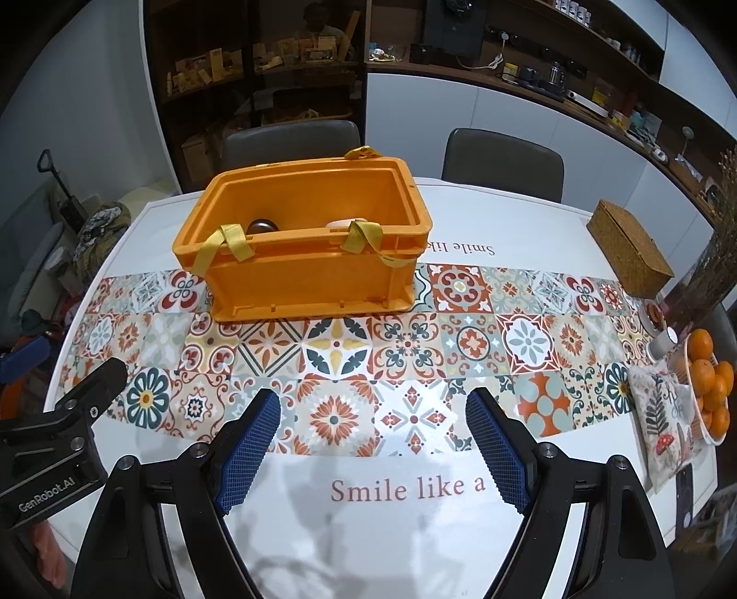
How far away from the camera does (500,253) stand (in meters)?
0.486

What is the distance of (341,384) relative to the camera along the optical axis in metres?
0.334

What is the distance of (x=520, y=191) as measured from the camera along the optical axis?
64.6 centimetres

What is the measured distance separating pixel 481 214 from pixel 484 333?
0.311m

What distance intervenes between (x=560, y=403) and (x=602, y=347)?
165 millimetres

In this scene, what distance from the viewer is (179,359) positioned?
0.336 metres

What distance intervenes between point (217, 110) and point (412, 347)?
1.507 metres

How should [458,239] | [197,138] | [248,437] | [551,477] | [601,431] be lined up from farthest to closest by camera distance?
[197,138], [458,239], [601,431], [248,437], [551,477]

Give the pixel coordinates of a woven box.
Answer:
[629,249]

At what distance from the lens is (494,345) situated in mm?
373

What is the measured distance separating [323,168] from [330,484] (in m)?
0.416

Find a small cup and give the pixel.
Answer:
[664,343]

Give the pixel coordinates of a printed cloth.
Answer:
(664, 425)

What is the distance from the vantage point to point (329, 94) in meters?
1.040

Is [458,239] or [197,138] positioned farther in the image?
[197,138]

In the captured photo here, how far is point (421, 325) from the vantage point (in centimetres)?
38.6

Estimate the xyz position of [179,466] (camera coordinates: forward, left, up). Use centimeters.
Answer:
(6.3, 5.9, -4.5)

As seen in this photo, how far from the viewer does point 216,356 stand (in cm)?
34.4

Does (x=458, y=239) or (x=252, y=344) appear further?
(x=458, y=239)

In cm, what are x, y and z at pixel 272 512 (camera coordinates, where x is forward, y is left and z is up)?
(24.1, 10.9, -21.1)
